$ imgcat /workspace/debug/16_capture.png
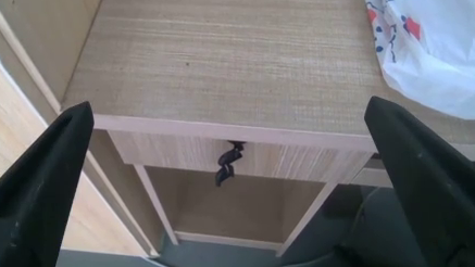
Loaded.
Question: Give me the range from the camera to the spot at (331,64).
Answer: 37.2 centimeters

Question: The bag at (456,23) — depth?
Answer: 30.0 centimeters

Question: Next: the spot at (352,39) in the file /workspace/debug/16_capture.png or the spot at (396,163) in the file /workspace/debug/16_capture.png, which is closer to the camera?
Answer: the spot at (396,163) in the file /workspace/debug/16_capture.png

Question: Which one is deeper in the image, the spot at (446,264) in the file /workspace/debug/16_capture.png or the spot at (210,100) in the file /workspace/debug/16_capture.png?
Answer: the spot at (210,100) in the file /workspace/debug/16_capture.png

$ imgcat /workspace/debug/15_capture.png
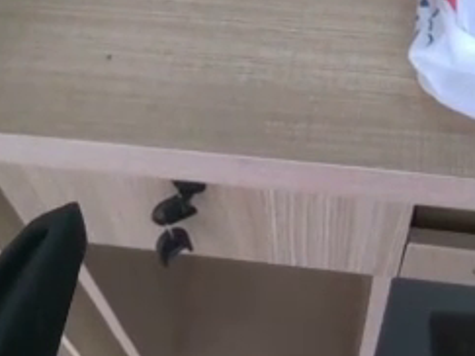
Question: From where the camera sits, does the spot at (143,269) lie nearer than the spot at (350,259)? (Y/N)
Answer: N

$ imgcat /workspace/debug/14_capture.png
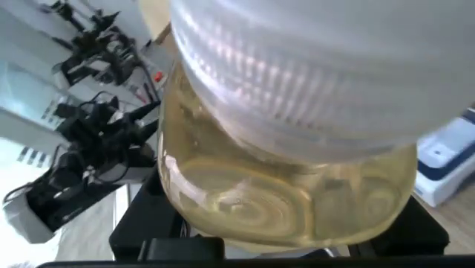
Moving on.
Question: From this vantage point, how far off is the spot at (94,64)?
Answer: 169.4 centimeters

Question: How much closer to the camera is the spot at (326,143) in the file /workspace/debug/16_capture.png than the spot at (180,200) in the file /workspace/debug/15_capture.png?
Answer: 5.4 centimeters

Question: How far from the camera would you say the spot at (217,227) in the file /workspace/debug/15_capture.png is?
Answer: 44.9 centimeters

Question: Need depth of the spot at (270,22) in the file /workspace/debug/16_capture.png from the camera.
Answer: 39.8 centimeters

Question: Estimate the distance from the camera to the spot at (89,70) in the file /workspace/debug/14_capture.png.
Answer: 170.0 centimeters

